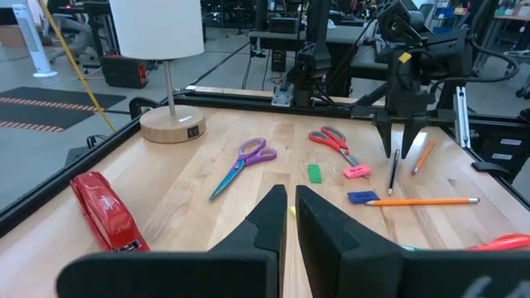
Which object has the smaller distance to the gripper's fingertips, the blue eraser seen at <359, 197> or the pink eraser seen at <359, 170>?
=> blue eraser
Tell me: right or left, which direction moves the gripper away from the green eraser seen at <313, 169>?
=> left
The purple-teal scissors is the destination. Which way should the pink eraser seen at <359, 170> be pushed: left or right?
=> left
